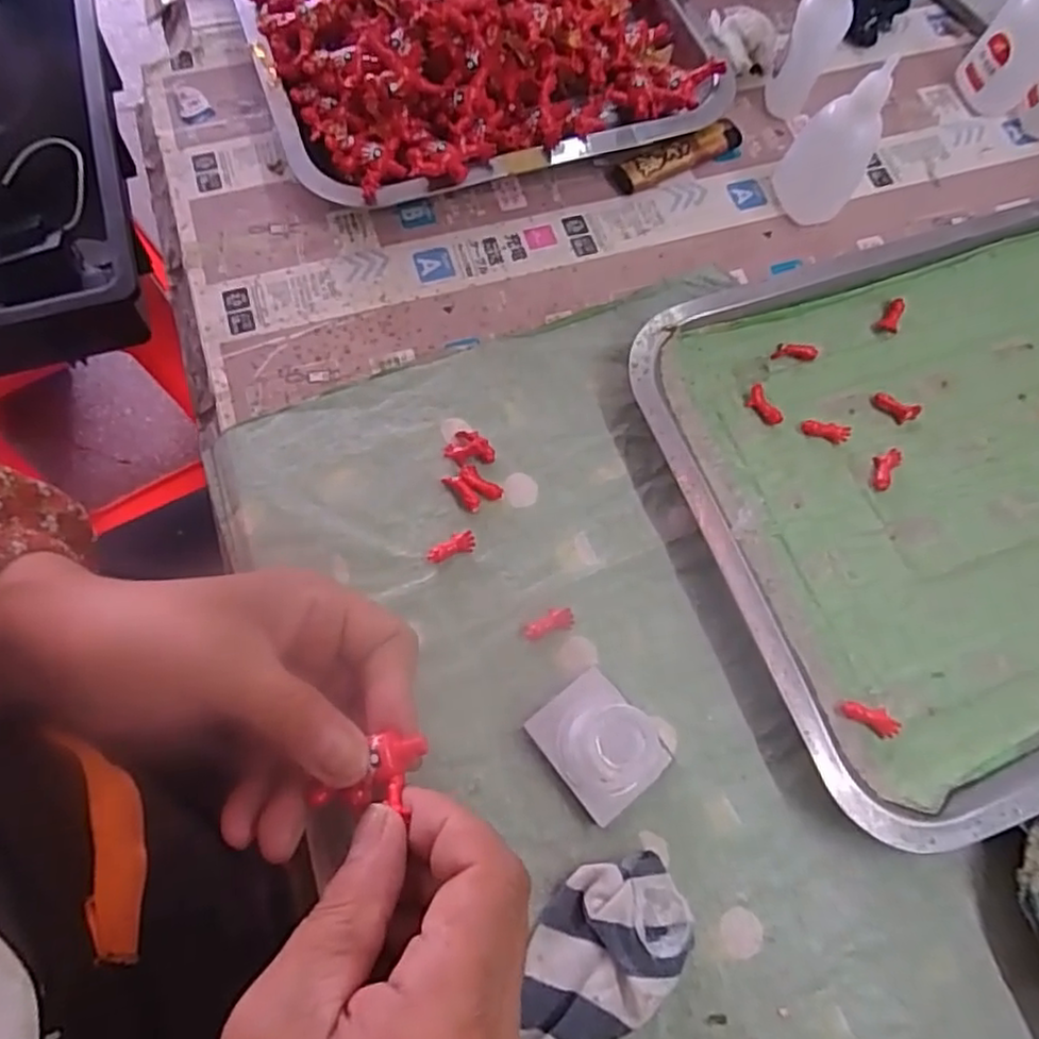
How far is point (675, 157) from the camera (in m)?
0.41
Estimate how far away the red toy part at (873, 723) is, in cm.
30.7
